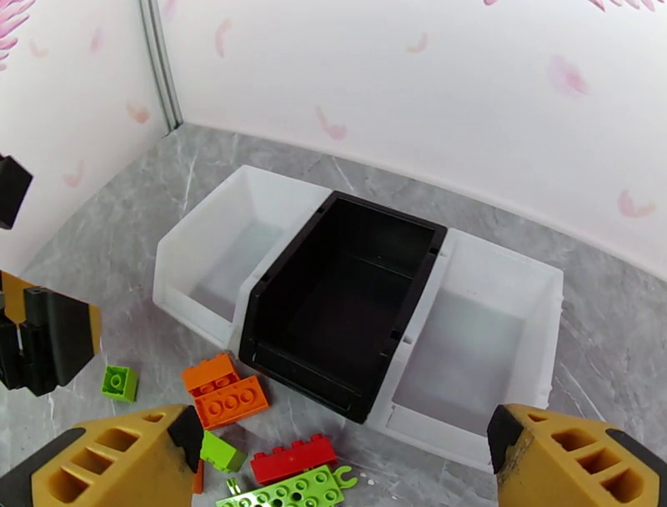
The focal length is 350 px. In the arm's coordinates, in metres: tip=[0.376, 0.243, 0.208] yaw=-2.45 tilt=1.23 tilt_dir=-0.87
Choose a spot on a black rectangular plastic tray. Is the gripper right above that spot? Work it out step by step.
Black rectangular plastic tray: at (332, 307)
Going straight down, the gripper lands at: (349, 482)
Error right in the picture ≈ -0.016 m
Error up in the picture ≈ 0.175 m
Picture right, in the arm's axes = (cos(yaw), sin(yaw)) = (cos(-2.45), sin(-2.45)) = (-0.770, -0.638)
Picture up, in the arm's axes = (-sin(yaw), cos(yaw)) = (0.638, -0.770)
Move = error right × picture right + error up × picture up = -0.016 × (-0.770, -0.638) + 0.175 × (0.638, -0.770) = (0.124, -0.125) m
Goal = tip + move = (0.376, 0.243) + (0.124, -0.125) = (0.500, 0.118) m
Length of the move = √(0.124² + (-0.125)²) = 0.176 m
Lined up (within 0.02 m)? 0.176 ≥ 0.02, so no
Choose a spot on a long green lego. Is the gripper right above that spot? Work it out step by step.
Long green lego: at (318, 486)
Going straight down, the gripper lands at: (349, 482)
Error right in the picture ≈ -0.022 m
Error up in the picture ≈ -0.004 m
Picture right, in the arm's axes = (cos(yaw), sin(yaw)) = (cos(-2.45), sin(-2.45)) = (-0.770, -0.638)
Picture up, in the arm's axes = (-sin(yaw), cos(yaw)) = (0.638, -0.770)
Move = error right × picture right + error up × picture up = -0.022 × (-0.770, -0.638) + (-0.004) × (0.638, -0.770) = (0.014, 0.017) m
Goal = tip + move = (0.376, 0.243) + (0.014, 0.017) = (0.390, 0.260) m
Length of the move = √(0.014² + 0.017²) = 0.022 m
Lined up (within 0.02 m)? 0.022 ≥ 0.02, so no
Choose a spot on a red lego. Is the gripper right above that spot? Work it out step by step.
Red lego: at (281, 465)
Going straight down, the gripper lands at: (349, 482)
Error right in the picture ≈ -0.050 m
Error up in the picture ≈ 0.012 m
Picture right, in the arm's axes = (cos(yaw), sin(yaw)) = (cos(-2.45), sin(-2.45)) = (-0.770, -0.638)
Picture up, in the arm's axes = (-sin(yaw), cos(yaw)) = (0.638, -0.770)
Move = error right × picture right + error up × picture up = -0.050 × (-0.770, -0.638) + 0.012 × (0.638, -0.770) = (0.046, 0.023) m
Goal = tip + move = (0.376, 0.243) + (0.046, 0.023) = (0.422, 0.266) m
Length of the move = √(0.046² + 0.023²) = 0.051 m
Lined up (within 0.02 m)? 0.051 ≥ 0.02, so no
